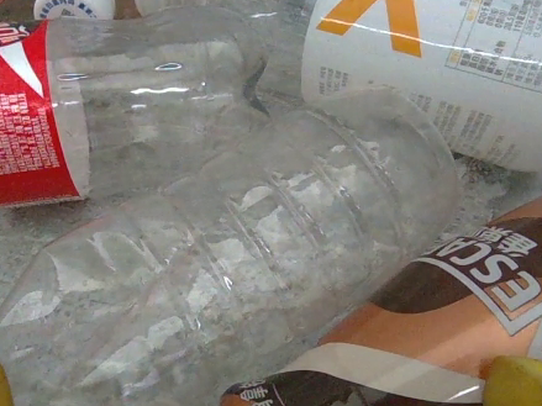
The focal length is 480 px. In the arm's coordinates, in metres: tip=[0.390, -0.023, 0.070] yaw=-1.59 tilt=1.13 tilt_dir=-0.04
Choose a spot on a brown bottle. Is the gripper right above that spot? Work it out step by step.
Brown bottle: pixel (440, 363)
Going straight down, the gripper lands at: (248, 395)
Offset right in the image ≈ 0.039 m
Offset up in the image ≈ 0.004 m
Image right, in the arm's axes = (cos(yaw), sin(yaw)) = (cos(-1.59), sin(-1.59)) = (-0.019, -1.000)
Image up, in the arm's axes = (-sin(yaw), cos(yaw)) = (1.000, -0.019)
Move = offset right · image right + offset up · image up = 0.039 · (-0.019, -1.000) + 0.004 · (1.000, -0.019) = (0.003, -0.039) m
Target = tip + move = (0.390, -0.023) + (0.003, -0.039) = (0.393, -0.062) m
Length of the move = √(0.003² + (-0.039)²) = 0.039 m
Lined up (within 0.02 m)? 0.039 ≥ 0.02, so no
